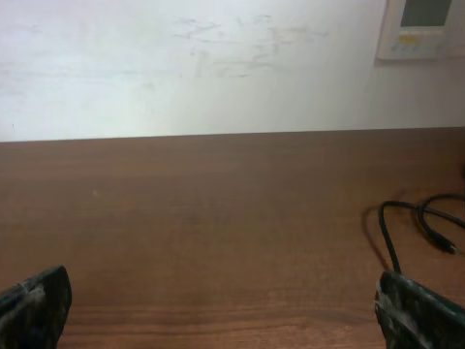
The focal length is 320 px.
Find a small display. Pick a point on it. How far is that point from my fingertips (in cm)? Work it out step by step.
Where the fingertips would meet: pixel (225, 288), depth ≈ 9.5 cm
Small display: pixel (425, 14), depth ≈ 54.1 cm
Ahead = object depth − fingertip depth = 54.1 − 9.5 = 44.6 cm
Right of the fingertips ≈ 34.7 cm
Down from the fingertips ≈ -31.2 cm
Distance = √(ahead² + right² + down²) = √(44.6² + 34.7² + (-31.2)²) = 64.5 cm
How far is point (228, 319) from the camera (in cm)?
27.4
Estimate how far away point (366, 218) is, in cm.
39.6
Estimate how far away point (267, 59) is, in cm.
56.9
